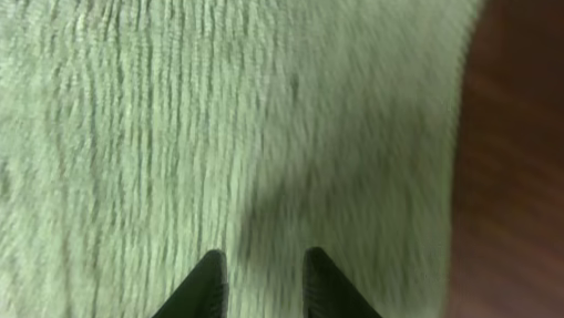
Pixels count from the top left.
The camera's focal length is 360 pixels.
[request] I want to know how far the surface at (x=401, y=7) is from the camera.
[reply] ~101 millimeters.
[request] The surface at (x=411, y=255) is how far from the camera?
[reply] ~118 millimeters.
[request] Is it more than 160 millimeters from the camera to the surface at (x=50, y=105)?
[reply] No.
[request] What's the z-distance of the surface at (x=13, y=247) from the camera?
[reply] ~111 millimeters.
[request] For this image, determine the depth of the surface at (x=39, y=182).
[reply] ~107 millimeters.
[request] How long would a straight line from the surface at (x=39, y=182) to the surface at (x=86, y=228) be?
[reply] ~21 millimeters.
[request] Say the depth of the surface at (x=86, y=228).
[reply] ~111 millimeters.
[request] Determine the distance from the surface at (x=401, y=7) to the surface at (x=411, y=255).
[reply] ~76 millimeters.
